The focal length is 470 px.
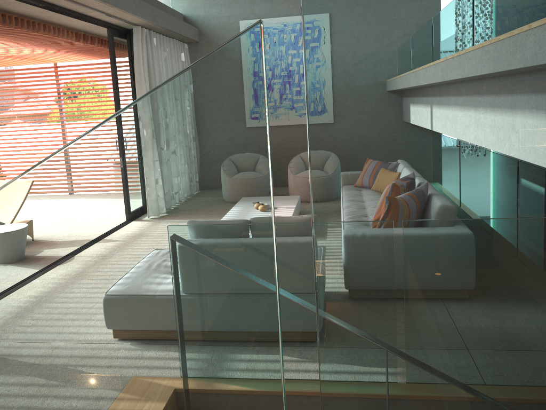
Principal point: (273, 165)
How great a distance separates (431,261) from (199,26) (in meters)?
9.30

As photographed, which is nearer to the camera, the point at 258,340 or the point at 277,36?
the point at 258,340

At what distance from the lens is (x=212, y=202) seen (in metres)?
0.56

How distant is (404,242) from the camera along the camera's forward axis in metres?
0.53

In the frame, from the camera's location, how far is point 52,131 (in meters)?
18.9

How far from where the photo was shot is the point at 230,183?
551 millimetres

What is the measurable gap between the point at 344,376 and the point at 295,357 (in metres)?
2.46

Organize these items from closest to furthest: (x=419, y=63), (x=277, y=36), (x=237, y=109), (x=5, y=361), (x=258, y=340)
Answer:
(x=419, y=63), (x=237, y=109), (x=258, y=340), (x=5, y=361), (x=277, y=36)

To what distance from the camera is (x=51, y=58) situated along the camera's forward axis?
9016 millimetres

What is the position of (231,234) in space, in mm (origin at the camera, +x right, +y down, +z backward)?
(-49, 81, -559)

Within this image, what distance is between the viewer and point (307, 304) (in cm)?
259

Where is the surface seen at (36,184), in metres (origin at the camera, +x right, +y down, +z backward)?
(-0.29, 0.02, -0.59)

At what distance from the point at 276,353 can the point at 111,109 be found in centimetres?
990

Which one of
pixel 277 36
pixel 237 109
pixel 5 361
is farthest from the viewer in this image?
pixel 277 36

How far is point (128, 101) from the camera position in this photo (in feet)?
24.6

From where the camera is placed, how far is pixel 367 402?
1.85 feet

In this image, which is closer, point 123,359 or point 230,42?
point 230,42

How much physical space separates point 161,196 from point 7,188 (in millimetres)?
202

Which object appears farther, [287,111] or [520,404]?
[287,111]

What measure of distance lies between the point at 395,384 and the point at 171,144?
39cm

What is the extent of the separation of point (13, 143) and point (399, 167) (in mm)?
11273

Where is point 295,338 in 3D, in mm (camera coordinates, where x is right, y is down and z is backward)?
(136, 1037, -2831)

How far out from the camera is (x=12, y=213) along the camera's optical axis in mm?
595
